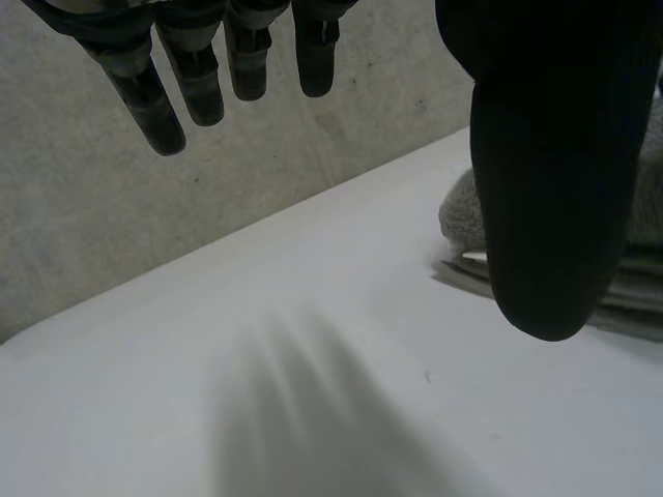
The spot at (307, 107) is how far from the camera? 26.4 inches
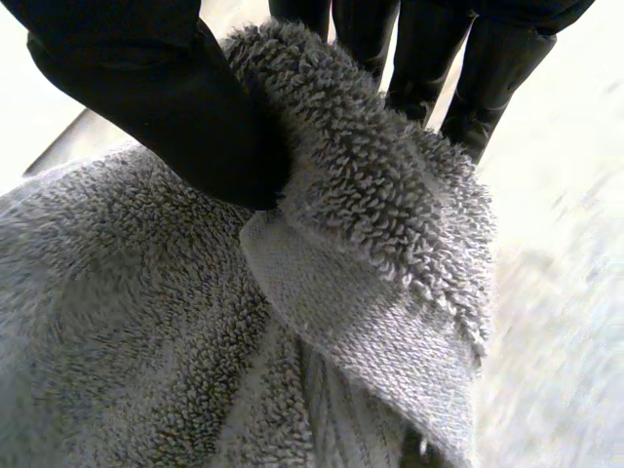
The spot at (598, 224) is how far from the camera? 22.9 inches
